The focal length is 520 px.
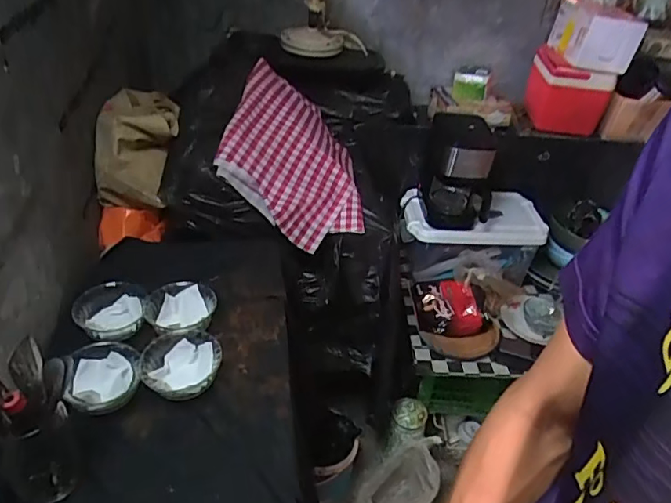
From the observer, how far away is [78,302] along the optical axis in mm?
801

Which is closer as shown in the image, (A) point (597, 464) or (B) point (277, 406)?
(A) point (597, 464)

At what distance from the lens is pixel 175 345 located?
0.77m

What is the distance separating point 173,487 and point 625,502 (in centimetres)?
52.3

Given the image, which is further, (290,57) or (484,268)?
(290,57)

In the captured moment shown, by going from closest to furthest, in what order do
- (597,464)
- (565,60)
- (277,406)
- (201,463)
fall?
(597,464) < (201,463) < (277,406) < (565,60)

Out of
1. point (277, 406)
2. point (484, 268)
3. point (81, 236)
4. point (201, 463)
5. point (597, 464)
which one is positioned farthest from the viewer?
point (484, 268)

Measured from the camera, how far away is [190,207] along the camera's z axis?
3.213ft

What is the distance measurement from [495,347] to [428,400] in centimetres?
26.2

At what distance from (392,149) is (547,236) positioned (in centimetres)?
47.9

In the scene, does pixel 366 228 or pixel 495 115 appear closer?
pixel 366 228

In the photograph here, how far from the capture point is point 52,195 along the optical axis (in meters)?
0.83

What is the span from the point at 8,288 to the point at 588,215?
1.36 metres

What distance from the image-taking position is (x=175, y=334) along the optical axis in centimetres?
76.8

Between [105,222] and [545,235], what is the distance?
1.08m

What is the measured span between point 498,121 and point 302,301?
85.6cm

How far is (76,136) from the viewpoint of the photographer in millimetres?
918

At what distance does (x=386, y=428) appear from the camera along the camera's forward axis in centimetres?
142.8

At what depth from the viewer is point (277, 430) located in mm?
689

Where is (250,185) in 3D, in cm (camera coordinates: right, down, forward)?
(-16.3, -12.7, 99.8)

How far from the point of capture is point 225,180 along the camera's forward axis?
957 mm

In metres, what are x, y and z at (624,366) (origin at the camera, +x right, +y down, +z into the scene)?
(0.174, 0.069, 0.314)

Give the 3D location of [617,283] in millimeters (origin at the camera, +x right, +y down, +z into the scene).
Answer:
(169, 19, 311)
